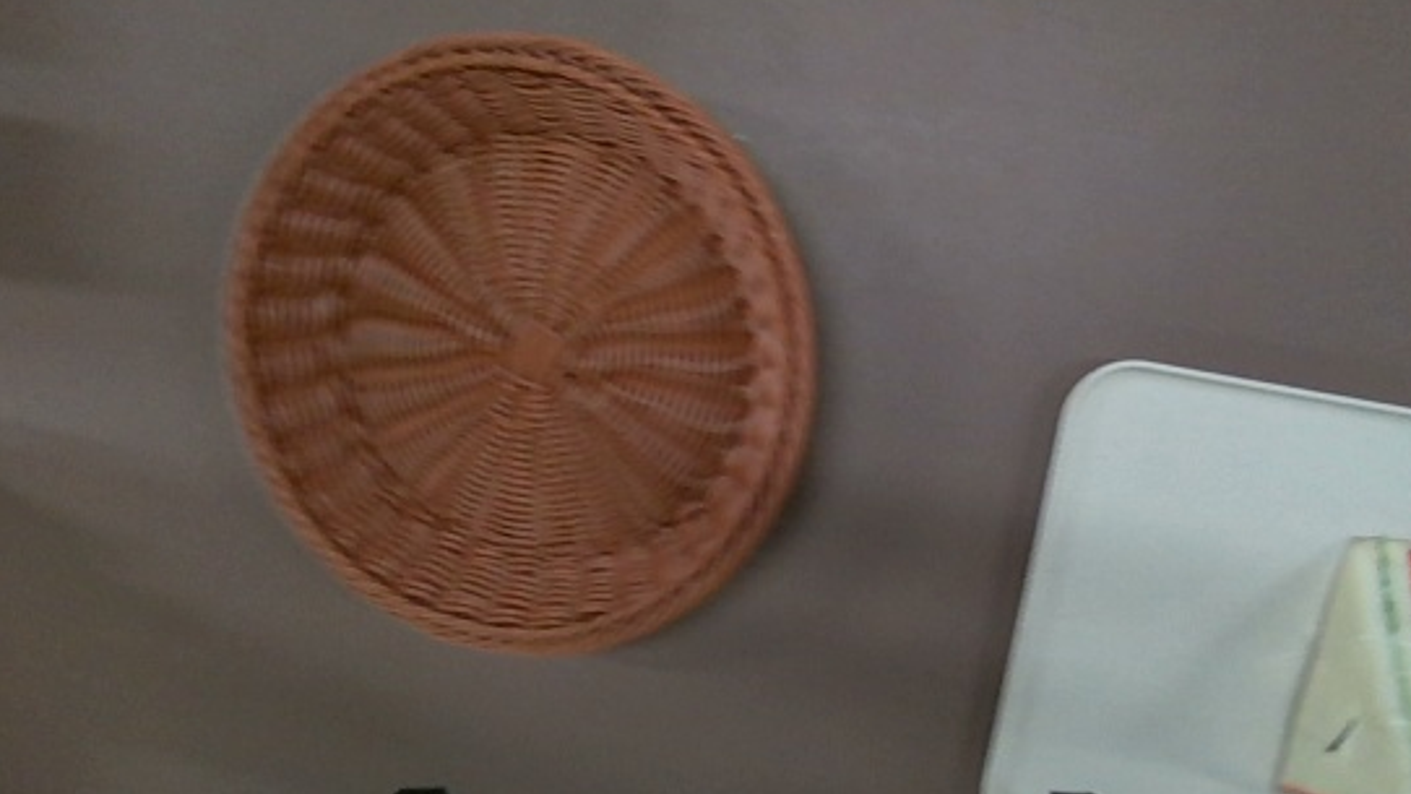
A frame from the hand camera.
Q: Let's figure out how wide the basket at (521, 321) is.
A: ~287 mm
